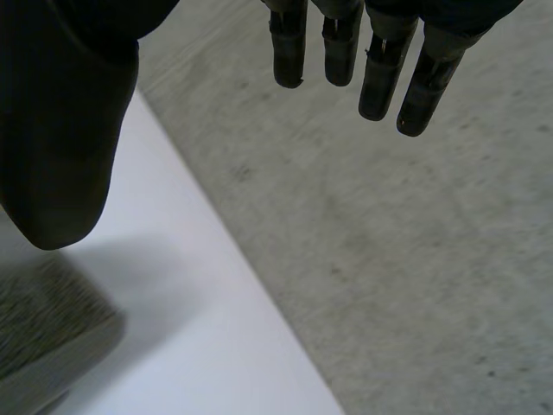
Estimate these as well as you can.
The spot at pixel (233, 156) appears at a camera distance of 53.5cm.
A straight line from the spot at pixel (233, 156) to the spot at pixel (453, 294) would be 38.0cm long.
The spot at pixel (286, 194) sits 52.0cm from the camera.
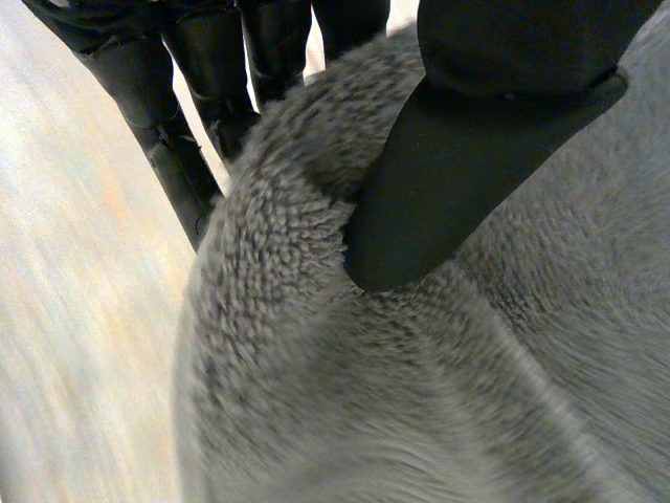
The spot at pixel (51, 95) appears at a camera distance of 56.3cm.
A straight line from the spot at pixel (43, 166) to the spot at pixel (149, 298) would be 23.1cm long.
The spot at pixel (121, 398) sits 51.1cm from the camera.
